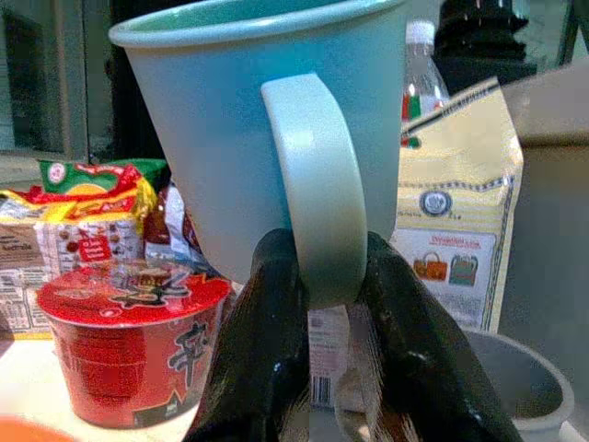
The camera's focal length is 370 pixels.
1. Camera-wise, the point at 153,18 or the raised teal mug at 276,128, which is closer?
raised teal mug at 276,128
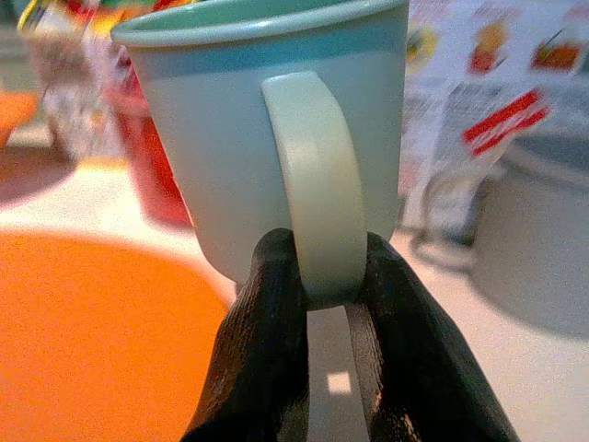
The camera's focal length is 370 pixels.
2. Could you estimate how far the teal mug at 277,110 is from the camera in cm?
7.4
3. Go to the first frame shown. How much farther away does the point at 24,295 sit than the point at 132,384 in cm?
10.5
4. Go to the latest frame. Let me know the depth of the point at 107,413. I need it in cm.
13.1
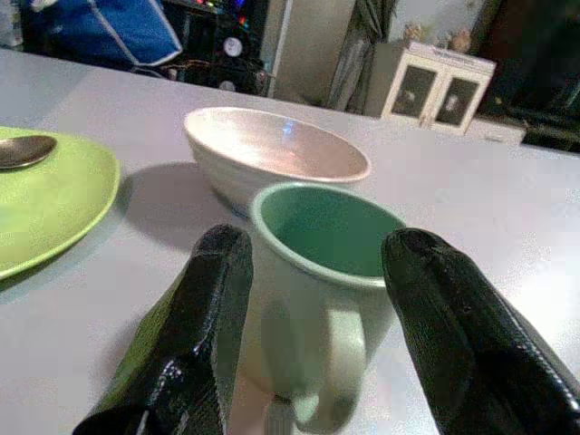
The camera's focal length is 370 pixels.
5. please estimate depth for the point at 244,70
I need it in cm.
105.0
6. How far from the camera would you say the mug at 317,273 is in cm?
12.9
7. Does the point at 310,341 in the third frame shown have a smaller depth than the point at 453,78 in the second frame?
yep
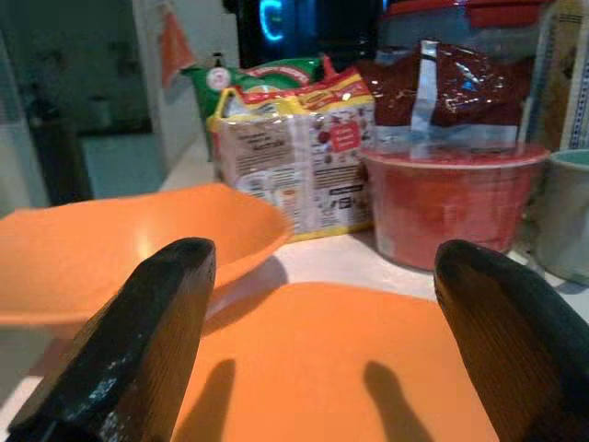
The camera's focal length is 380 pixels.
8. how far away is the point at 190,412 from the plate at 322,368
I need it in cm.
6.1
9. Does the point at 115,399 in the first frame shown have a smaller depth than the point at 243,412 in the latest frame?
nope
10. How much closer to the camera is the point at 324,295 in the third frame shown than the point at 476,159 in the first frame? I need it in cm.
10.4
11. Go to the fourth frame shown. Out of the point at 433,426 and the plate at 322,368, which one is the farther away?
plate at 322,368
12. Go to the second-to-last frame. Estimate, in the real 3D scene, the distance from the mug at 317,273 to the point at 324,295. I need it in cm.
0.9
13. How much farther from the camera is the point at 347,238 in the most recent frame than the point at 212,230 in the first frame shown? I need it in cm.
23.0
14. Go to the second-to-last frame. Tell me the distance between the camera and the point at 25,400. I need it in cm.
13.9
